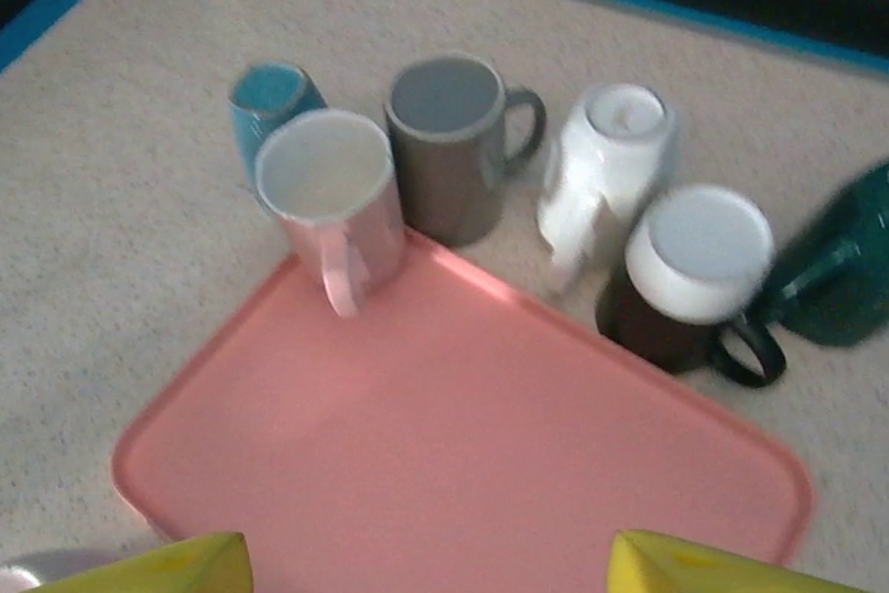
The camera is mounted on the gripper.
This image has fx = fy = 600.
Between the pink tray at (462, 473) and the small blue mug at (272, 105), the object the gripper's fingertips would have to travel a shorter distance to reach is the pink tray.
When the dark mug at (690, 274) and the green mug at (850, 260) are compared, the object farther from the robot's fingertips is the green mug.
With the camera unmoved, the horizontal direction the white mug at (607, 158) must move in to be centred is left.
For the pale pink mug at (329, 190) to end up where the dark mug at (690, 274) is, the camera-frame move is 19.7 cm to the right, 5.4 cm down and 4.0 cm back.
Toward the pink tray at (462, 473), the white mug at (607, 158) must move in the image in this vertical direction: down.
The side of the image the white mug at (607, 158) must move toward to reach the grey mug at (455, 130) is the left.
Sliding the grey mug at (455, 130) over to the dark mug at (690, 274) would move it in the image in this vertical direction: down.
